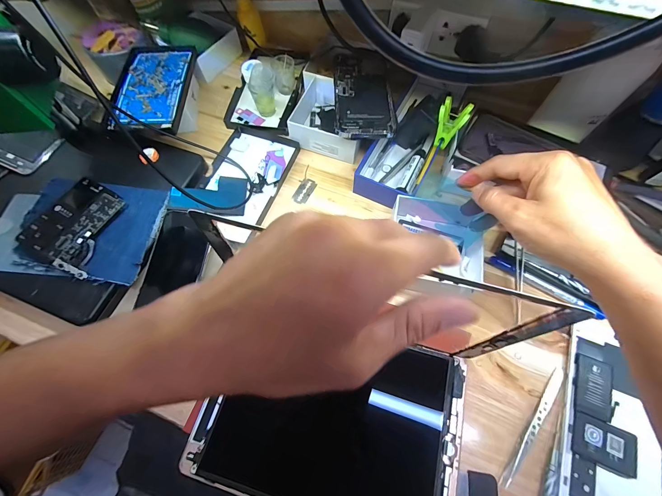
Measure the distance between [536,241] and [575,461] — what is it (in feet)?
0.742

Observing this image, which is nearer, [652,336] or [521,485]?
[652,336]

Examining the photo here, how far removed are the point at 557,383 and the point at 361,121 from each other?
370 millimetres

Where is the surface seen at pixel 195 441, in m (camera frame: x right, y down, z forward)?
(-0.129, 0.185, 0.277)

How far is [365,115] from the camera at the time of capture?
1.245ft

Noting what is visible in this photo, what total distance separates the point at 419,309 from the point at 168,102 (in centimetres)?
44.9

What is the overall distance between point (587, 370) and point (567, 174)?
8.84 inches

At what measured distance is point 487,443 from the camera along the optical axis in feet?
0.935

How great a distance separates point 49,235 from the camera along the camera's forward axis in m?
0.343

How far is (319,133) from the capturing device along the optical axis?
408mm

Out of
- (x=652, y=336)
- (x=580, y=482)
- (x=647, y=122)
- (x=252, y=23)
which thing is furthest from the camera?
(x=252, y=23)

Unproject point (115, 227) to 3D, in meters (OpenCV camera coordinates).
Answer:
(-0.265, -0.025, 0.357)

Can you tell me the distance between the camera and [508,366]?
0.311 m

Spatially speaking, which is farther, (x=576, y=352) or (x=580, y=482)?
(x=576, y=352)

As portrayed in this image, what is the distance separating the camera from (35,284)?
13.06 inches

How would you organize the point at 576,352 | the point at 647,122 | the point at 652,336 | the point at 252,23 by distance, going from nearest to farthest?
the point at 652,336, the point at 576,352, the point at 647,122, the point at 252,23

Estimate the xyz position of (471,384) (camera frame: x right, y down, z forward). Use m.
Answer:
(0.149, 0.146, 0.309)

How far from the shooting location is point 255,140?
44.6 centimetres

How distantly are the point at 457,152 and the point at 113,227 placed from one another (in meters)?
0.439

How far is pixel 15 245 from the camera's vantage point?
0.349 meters

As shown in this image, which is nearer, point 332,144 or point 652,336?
point 652,336

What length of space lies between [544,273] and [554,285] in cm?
1.6

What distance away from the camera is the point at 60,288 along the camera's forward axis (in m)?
0.330
